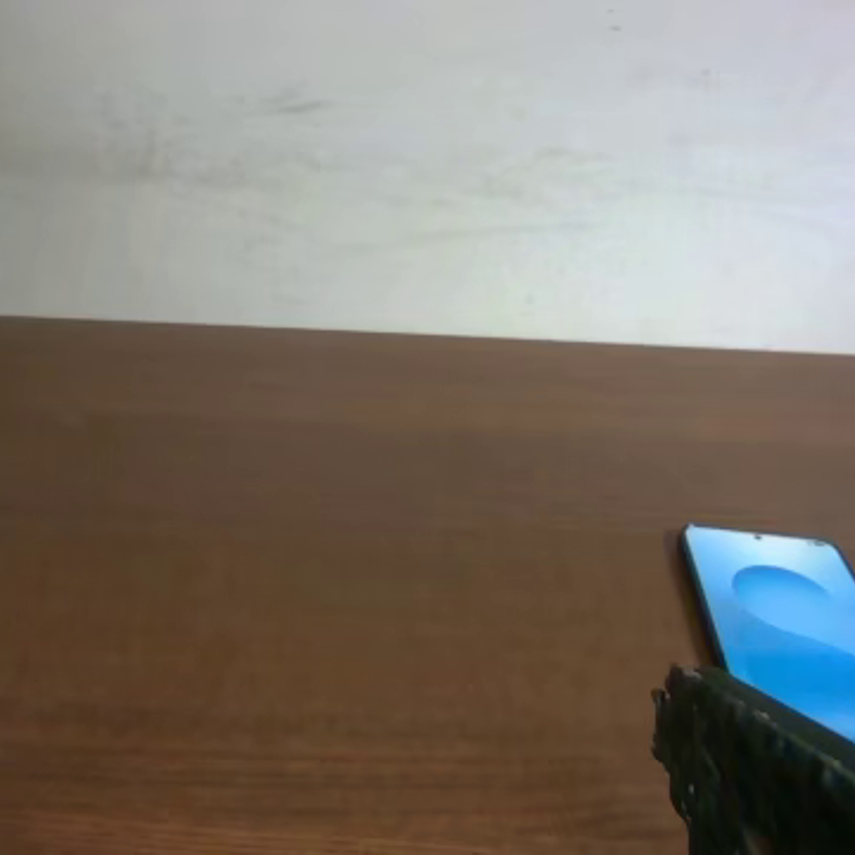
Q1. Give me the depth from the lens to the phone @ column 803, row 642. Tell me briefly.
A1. Depth: 32.9 cm.

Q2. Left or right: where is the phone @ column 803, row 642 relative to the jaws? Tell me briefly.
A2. My answer: right.

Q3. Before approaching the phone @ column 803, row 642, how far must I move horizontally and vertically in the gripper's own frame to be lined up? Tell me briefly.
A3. You'd move 20.8 cm to the right and 15.5 cm down.

